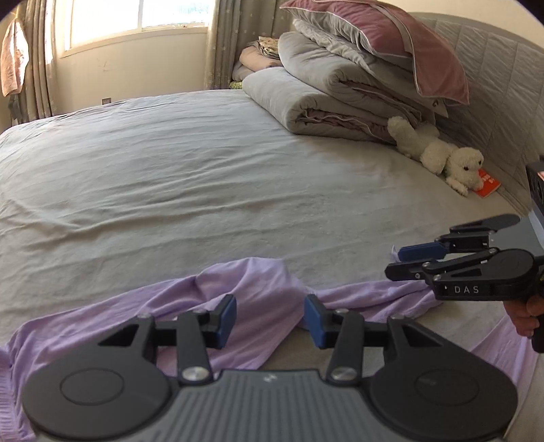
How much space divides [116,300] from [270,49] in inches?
72.39

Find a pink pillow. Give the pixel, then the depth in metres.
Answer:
[381,35], 0.399 metres

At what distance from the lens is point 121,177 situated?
0.411m

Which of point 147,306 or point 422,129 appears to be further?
point 422,129

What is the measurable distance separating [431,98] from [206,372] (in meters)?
0.900

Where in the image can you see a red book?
[487, 184]

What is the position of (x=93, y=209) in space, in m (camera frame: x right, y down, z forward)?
(-0.280, -0.049, 0.330)

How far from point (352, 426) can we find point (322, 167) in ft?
1.678

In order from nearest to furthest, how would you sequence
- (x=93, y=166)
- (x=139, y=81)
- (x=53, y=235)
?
1. (x=53, y=235)
2. (x=93, y=166)
3. (x=139, y=81)

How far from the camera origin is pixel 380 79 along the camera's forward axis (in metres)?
0.511

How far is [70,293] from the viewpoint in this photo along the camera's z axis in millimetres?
221

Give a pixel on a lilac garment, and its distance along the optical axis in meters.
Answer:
(258, 299), 0.218 meters

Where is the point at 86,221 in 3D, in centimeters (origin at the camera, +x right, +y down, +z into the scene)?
(-27.4, -2.7, 30.8)

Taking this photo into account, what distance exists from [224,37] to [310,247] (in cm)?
217.5

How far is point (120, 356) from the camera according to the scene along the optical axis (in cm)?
6.0

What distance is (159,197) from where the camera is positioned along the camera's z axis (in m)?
0.371

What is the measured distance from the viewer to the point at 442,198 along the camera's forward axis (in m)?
0.481

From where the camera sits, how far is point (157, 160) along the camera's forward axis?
1.549ft

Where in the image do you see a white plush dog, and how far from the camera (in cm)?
(441, 156), 55.5 cm

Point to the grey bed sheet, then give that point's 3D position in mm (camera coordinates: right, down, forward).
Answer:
[190,176], at (-142, -113, 430)

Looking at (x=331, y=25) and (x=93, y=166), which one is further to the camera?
(x=331, y=25)

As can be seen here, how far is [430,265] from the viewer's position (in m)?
0.186
